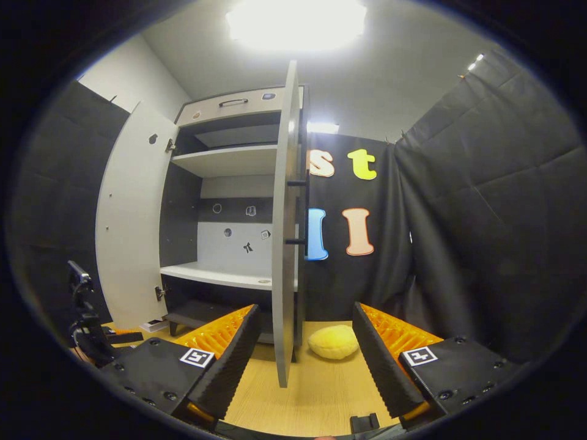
Q1. Between the point at (x=233, y=117) and the yellow cushion at (x=333, y=342), which is nearer the lens? Answer in a sentence.
A1. For the yellow cushion at (x=333, y=342) versus the point at (x=233, y=117), closer to the camera is the yellow cushion at (x=333, y=342).

Q2. I'm trying to figure out if the point at (x=435, y=294) or the point at (x=375, y=241) is closer to the camera. Which? Answer in a sentence.
A2. Between the point at (x=435, y=294) and the point at (x=375, y=241), the one that comes first in depth is the point at (x=435, y=294).

Q3. Estimate the distance from the camera to the point at (x=254, y=176). Answer in centimetres. Answer in a sentence.
A3. In camera coordinates, the point at (x=254, y=176) has a depth of 89.8 cm.

